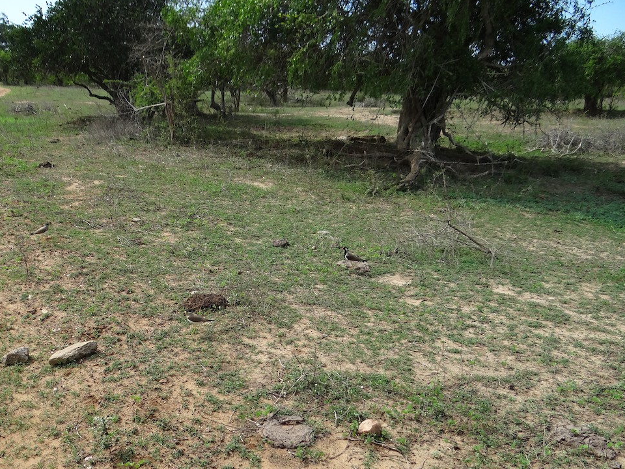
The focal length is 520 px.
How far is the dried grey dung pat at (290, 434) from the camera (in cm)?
354.3
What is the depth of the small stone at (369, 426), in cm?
354.5
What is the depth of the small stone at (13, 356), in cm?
423.4
